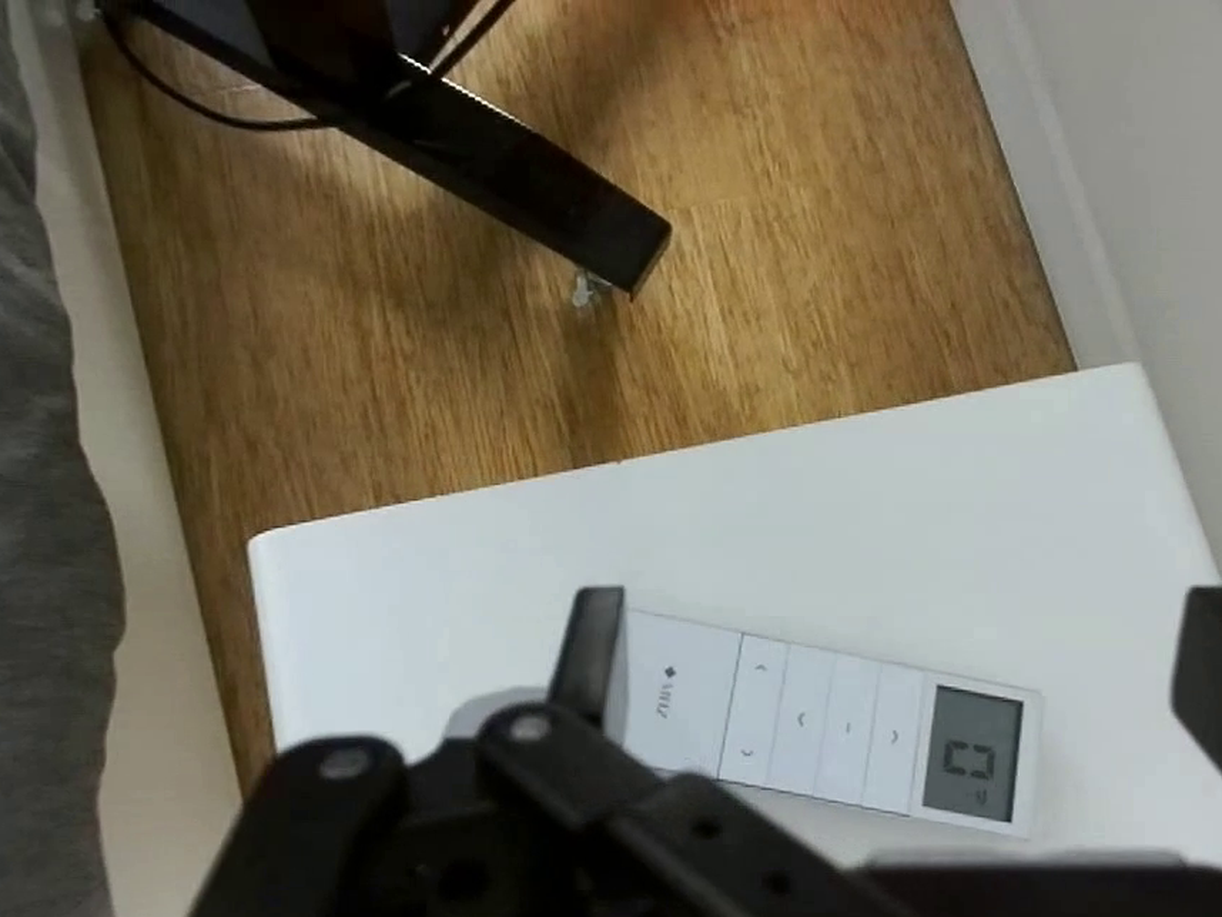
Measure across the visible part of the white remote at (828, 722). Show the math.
Physical size ≈ 4.4 cm
Endpoints: (813, 797), (842, 653)
Size in the image = √((842 - 813)² + (797 - 653)²) = 147 px
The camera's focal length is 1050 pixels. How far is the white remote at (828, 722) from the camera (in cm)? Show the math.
Distance from the camera = focal length · physical size / size in the image = 1050 · 4.4 / 147 = 31.4 cm
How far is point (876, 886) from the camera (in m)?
0.092
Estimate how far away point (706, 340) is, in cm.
101.5
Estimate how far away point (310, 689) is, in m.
0.308
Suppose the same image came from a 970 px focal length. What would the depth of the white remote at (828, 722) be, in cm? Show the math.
Distance from the camera = focal length · physical size / size in the image = 970 · 4.4 / 147 = 29.0 cm
